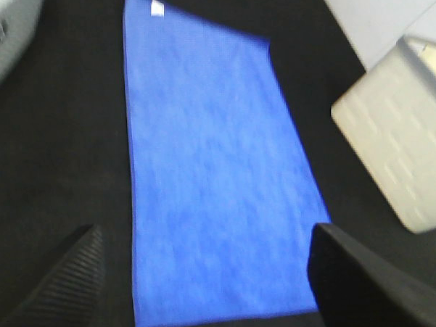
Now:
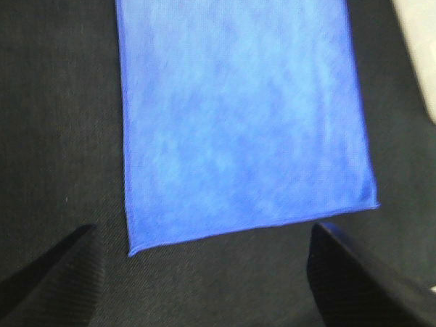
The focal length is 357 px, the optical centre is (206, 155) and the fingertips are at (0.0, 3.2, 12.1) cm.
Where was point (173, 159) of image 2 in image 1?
[169, 259]
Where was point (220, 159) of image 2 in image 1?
[208, 259]
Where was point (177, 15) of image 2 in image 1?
[171, 160]
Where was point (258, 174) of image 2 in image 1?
[242, 272]
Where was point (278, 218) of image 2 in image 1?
[264, 310]
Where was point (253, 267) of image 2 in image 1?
out of view
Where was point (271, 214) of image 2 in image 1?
[257, 306]
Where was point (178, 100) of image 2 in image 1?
[173, 216]
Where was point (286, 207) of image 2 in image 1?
[271, 301]
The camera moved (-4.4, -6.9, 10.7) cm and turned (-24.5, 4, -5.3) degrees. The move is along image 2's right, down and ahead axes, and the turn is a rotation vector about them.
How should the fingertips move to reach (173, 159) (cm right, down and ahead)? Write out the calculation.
Same point in image 1: (169, 259)
Lens distortion: small
With the camera's turn undone = (169, 259) rotated by (24.5, -4, 5.3) degrees = (142, 99)
Parallax in y = 99 - 159 = -60 px
Pixels from centre = 99 - 155 = -56 px
Depth = (focal length * move down - pixels from centre * move ahead) / parallax = (357 * (-6.9) - (-56) * 10.7) / (-60) = (-2463.3 - (-599.2)) / (-60) = -1864.1 / (-60) = 31.1 cm
Right of the camera = (x - centre x) * depth / focal length = (173 - 206) * 31.1 / 357 = -2.9 cm
Down from the camera = (y - centre y) * depth / focal length = (159 - 155) * 31.1 / 357 = 0.3 cm
Offset = (right, down, depth) - fingertips = (-2.9, 0.3, 31.1) - (0.0, 3.2, 12.1) = (-2.9, -2.9, 19.0) cm
Between the fingers? no
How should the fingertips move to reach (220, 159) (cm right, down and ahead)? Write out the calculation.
Same point in image 1: (208, 259)
Lens distortion: small
With the camera's turn undone = (208, 259) rotated by (24.5, -4, 5.3) degrees = (181, 102)
Parallax in y = 102 - 159 = -57 px
Pixels from centre = 102 - 155 = -53 px
Depth = (focal length * move down - pixels from centre * move ahead) / parallax = (357 * (-6.9) - (-53) * 10.7) / (-57) = (-2463.3 - (-567.1)) / (-57) = -1896.2 / (-57) = 33.3 cm
Right of the camera = (x - centre x) * depth / focal length = (220 - 206) * 33.3 / 357 = 1.3 cm
Down from the camera = (y - centre y) * depth / focal length = (159 - 155) * 33.3 / 357 = 0.4 cm
Offset = (right, down, depth) - fingertips = (1.3, 0.4, 33.3) - (0.0, 3.2, 12.1) = (1.3, -2.8, 21.2) cm
Between the fingers? no
